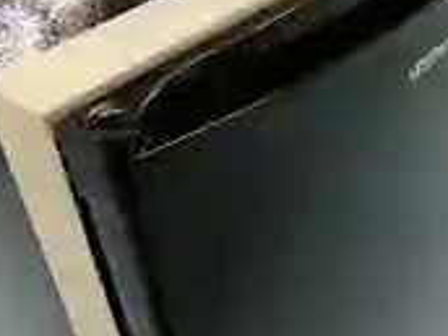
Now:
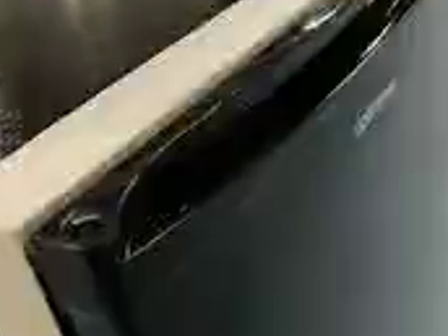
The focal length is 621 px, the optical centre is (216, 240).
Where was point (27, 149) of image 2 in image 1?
[76, 40]
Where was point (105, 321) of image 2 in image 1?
[118, 213]
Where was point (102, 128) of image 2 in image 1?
[151, 32]
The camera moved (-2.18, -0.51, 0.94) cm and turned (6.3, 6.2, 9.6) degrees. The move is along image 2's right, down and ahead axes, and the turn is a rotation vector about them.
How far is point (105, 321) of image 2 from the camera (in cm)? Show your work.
Match in image 1: (118, 213)
Lens distortion: small
Without the rotation = (118, 213) rotated by (-6.3, -6.2, -9.6) degrees = (50, 304)
Shift in x = 50 - 105 = -55 px
Pixels from centre = 50 - 216 = -166 px
Depth = (focal length × move right - pixels from centre × move ahead) / shift = (621 × (-2.18) - (-166) × 0.94) / (-55) = (-1353.78 - (-156.04)) / (-55) = -1197.74 / (-55) = 21.8 cm
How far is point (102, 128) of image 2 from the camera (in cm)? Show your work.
Match in image 1: (151, 32)
Lens distortion: small
Without the rotation = (151, 32) rotated by (-6.3, -6.2, -9.6) degrees = (57, 121)
Shift in x = 57 - 102 = -45 px
Pixels from centre = 57 - 216 = -159 px
Depth = (focal length × move right - pixels from centre × move ahead) / shift = (621 × (-2.18) - (-159) × 0.94) / (-45) = (-1353.78 - (-149.46)) / (-45) = -1204.32 / (-45) = 26.8 cm
